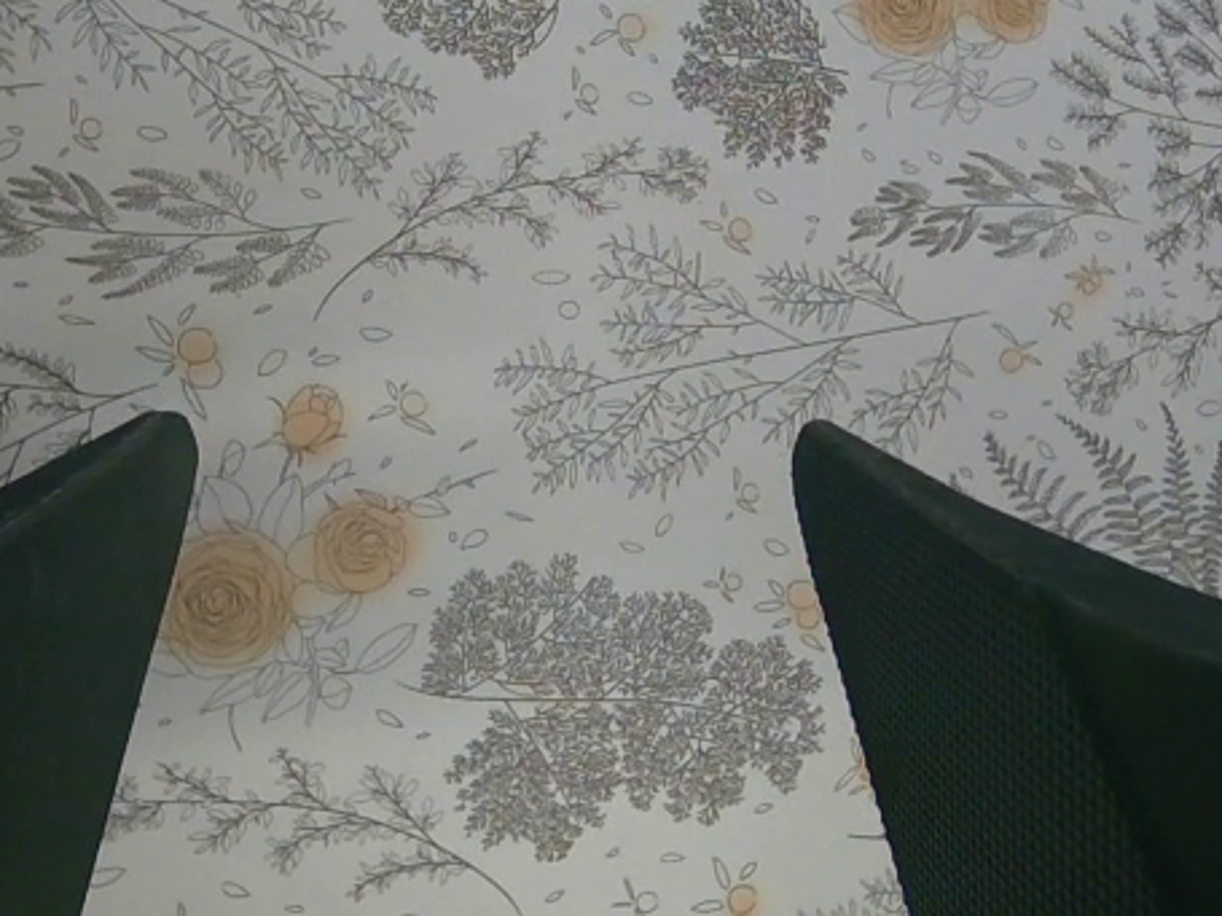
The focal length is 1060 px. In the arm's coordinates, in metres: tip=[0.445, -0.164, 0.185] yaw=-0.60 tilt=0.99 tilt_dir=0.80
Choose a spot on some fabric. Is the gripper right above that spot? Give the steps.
Fabric: at (519, 87)
Going straight down, the gripper lands at: (353, 424)
Error right in the picture ≈ 0.048 m
Error up in the picture ≈ 0.102 m
Picture right, in the arm's axes = (cos(yaw), sin(yaw)) = (cos(-0.60), sin(-0.60)) = (0.825, -0.565)
Picture up, in the arm's axes = (-sin(yaw), cos(yaw)) = (0.565, 0.825)
Move = error right * picture right + error up * picture up = 0.048 * (0.825, -0.565) + 0.102 * (0.565, 0.825) = (0.097, 0.057) m
New position = tip + move = (0.445, -0.164) + (0.097, 0.057) = (0.542, -0.107) m
Length of the move = sqrt(0.097^2 + 0.057^2) = 0.113 m
Lined up (within 0.02 m)? 0.113 >= 0.02, so no
